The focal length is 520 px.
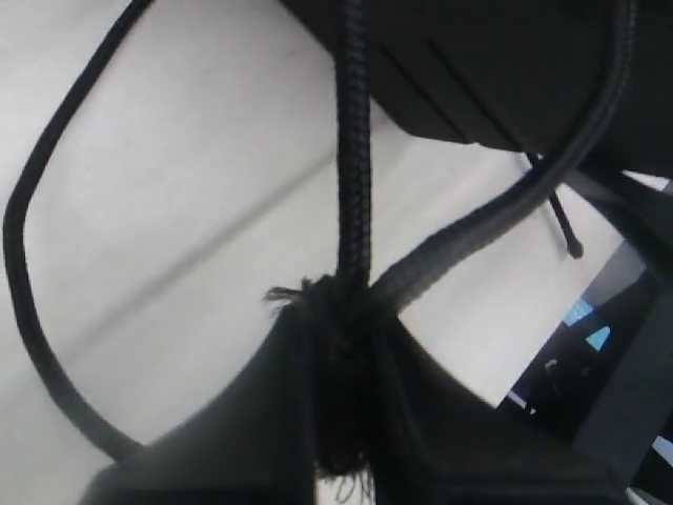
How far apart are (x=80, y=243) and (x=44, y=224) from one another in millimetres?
16

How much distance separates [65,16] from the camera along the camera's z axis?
0.23 meters

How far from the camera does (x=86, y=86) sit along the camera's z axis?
0.23m

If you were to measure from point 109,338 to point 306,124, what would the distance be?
148mm

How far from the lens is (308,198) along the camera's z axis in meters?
0.29

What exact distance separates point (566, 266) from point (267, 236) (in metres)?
0.25

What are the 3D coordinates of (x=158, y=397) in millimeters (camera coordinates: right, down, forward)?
(-87, 82, 256)

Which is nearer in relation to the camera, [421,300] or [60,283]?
[60,283]

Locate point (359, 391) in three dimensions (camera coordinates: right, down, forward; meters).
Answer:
(0.005, 0.033, 0.104)

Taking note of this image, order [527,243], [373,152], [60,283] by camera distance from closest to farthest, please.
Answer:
[60,283] < [373,152] < [527,243]

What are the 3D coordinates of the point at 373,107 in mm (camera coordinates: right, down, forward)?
(23, -72, 308)

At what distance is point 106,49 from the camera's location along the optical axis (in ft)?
0.78

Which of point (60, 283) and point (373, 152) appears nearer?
point (60, 283)

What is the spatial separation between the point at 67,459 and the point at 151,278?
0.09 m

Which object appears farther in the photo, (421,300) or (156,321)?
(421,300)

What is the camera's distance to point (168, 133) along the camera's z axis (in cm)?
25.3

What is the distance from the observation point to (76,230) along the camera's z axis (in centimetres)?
23.6

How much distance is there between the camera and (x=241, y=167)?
10.67 inches

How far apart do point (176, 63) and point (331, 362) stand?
0.653 ft

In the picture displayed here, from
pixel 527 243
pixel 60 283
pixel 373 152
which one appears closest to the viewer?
pixel 60 283

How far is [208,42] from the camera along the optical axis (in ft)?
0.85

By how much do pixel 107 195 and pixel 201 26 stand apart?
0.09m

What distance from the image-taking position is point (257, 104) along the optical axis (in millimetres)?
274
